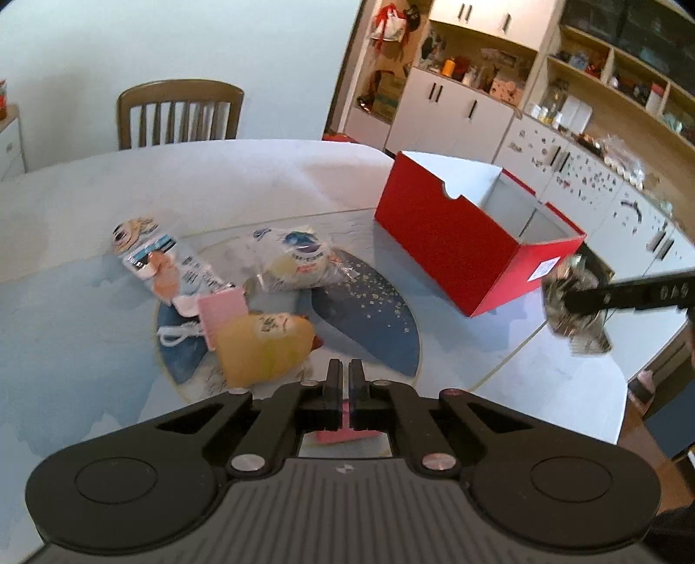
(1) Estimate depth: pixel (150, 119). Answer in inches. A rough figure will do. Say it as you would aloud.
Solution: Thirty-five inches
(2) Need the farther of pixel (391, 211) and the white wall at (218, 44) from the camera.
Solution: The white wall at (218, 44)
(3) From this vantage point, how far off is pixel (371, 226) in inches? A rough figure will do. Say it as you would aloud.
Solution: Seventeen inches
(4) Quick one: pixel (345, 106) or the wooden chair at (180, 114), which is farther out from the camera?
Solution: Pixel (345, 106)
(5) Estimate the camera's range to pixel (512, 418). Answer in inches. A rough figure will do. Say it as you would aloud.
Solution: Three inches
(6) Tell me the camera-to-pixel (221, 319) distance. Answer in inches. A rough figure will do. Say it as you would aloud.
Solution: Ten inches
